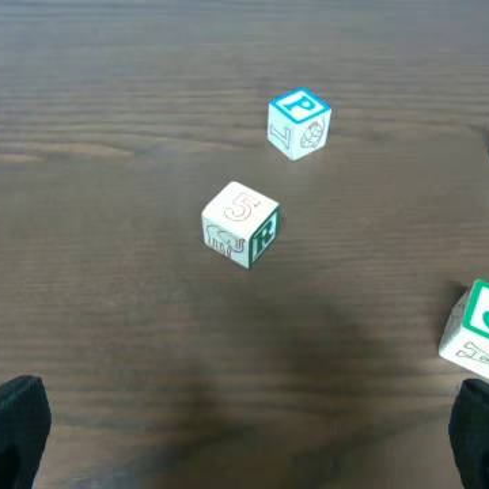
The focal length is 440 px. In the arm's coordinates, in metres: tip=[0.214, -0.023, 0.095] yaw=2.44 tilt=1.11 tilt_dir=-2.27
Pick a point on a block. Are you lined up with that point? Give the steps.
Block: pixel (241, 215)
Going straight down, the gripper lands at: (241, 486)
Error right in the image ~ -0.002 m
Error up in the image ~ 0.119 m
Image right, in the arm's axes = (cos(yaw), sin(yaw)) = (cos(2.44), sin(2.44)) = (-0.764, 0.645)
Image up, in the arm's axes = (-sin(yaw), cos(yaw)) = (-0.645, -0.764)
Move = error right * image right + error up * image up = -0.002 * (-0.764, 0.645) + 0.119 * (-0.645, -0.764) = (-0.075, -0.092) m
Target = tip + move = (0.214, -0.023) + (-0.075, -0.092) = (0.139, -0.115) m
Distance to move = sqrt((-0.075)**2 + (-0.092)**2) = 0.119 m
Lined up (within 0.02 m)? 0.119 >= 0.02, so no
